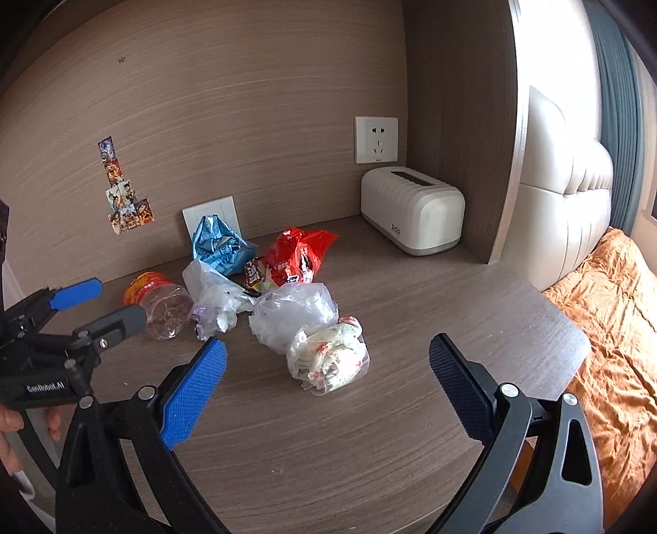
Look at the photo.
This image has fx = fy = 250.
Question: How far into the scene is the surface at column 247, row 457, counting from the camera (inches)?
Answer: around 5.7 inches

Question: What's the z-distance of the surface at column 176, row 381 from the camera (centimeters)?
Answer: around 7.1 centimeters

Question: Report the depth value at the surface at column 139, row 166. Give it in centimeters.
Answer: around 27.7 centimeters

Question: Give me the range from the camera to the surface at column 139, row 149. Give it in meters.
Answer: around 0.264 meters

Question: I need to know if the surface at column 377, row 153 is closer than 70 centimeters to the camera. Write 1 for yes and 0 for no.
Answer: 1

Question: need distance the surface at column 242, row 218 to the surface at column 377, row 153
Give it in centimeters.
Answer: around 25.6 centimeters

